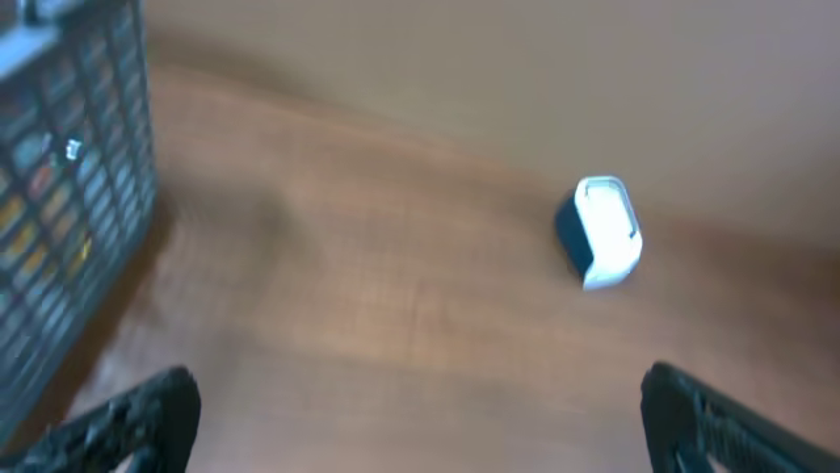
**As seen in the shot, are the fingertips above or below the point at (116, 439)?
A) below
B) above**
B

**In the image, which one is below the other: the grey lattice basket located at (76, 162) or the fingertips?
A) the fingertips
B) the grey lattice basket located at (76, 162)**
A

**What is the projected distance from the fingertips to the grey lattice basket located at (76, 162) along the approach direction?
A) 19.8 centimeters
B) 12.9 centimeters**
A

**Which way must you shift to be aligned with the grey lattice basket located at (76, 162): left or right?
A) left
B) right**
A

